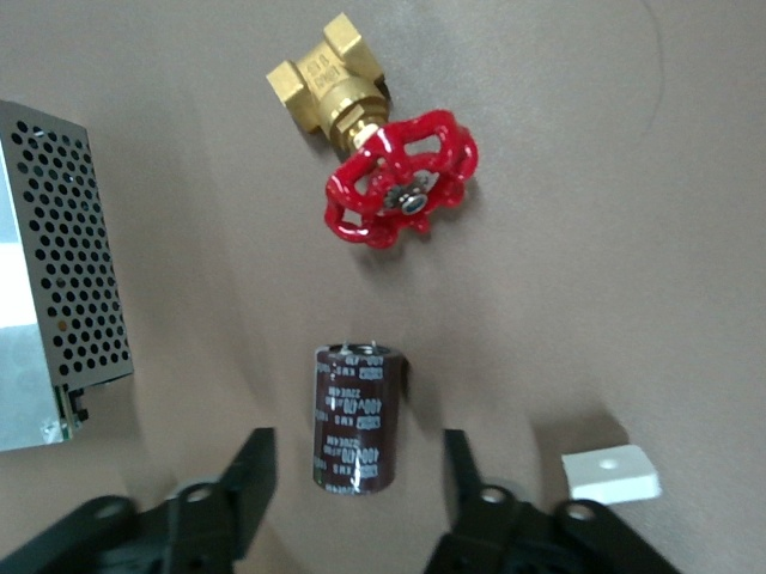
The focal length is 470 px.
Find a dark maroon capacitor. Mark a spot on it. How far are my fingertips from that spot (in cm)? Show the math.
Where the fingertips would meet: at (357, 467), depth ≈ 16.4 cm
Dark maroon capacitor: at (357, 420), depth ≈ 15.0 cm
Ahead = object depth - fingertip depth = 15.0 - 16.4 = -1.4 cm
Right of the fingertips ≈ 0.1 cm
Down from the fingertips ≈ -2.1 cm
Straight-line distance = √(ahead² + right² + down²) = √((-1.4)² + 0.1² + (-2.1)²) = 2.5 cm
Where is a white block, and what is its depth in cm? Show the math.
Location: (612, 475)
Opposite edges: (567, 483), (655, 469)
Size in pixels = √((655 - 567)² + (483 - 469)²) = 89 px
Physical size ≈ 2.6 cm
Distance from the camera = focal length · physical size / size in pixels = 470 · 2.6 / 89 = 13.7 cm
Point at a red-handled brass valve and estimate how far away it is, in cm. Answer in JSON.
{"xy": [402, 191], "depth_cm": 13.9}
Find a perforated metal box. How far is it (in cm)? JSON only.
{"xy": [60, 287], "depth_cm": 17.1}
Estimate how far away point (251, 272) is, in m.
0.183
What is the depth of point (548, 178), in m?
0.161
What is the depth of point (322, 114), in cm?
15.1
